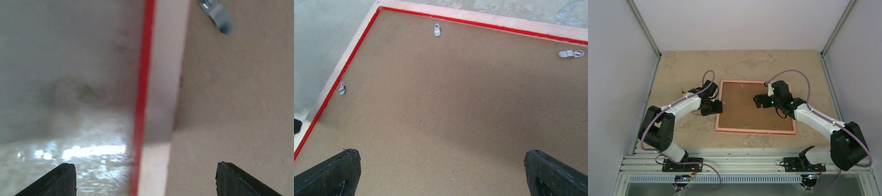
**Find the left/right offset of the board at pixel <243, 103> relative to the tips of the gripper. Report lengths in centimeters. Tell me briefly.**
That's 6.0 centimeters right.

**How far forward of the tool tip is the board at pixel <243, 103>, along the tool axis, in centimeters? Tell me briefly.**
I'd say 5.0 centimeters.

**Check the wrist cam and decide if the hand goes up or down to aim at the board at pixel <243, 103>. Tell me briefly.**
Up, toward the board at pixel <243, 103>.

